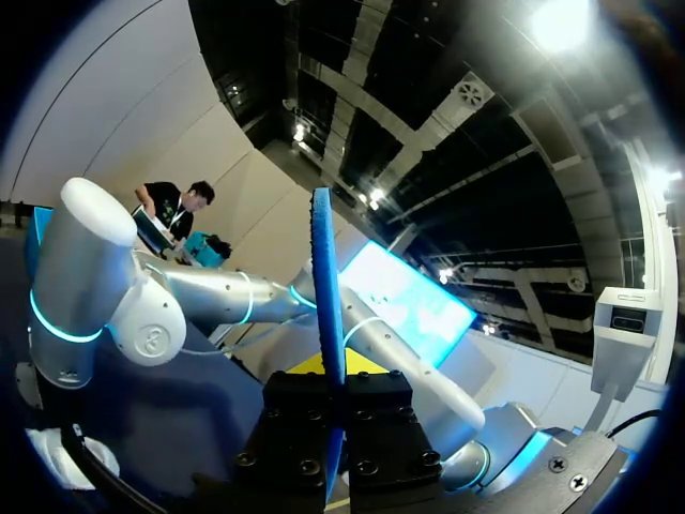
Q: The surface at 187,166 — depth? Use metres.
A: It's about 1.882 metres away.
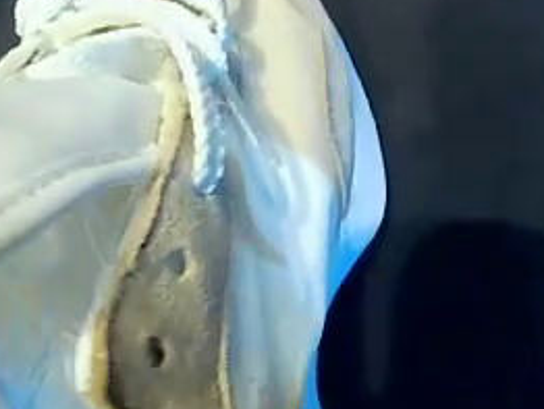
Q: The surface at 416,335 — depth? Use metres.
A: It's about 0.145 metres away.
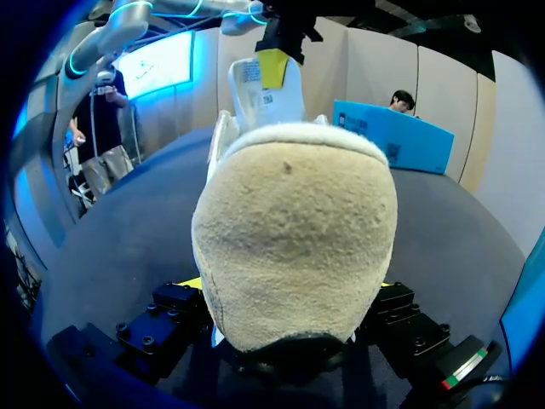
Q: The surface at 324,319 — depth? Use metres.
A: It's about 0.050 metres away.
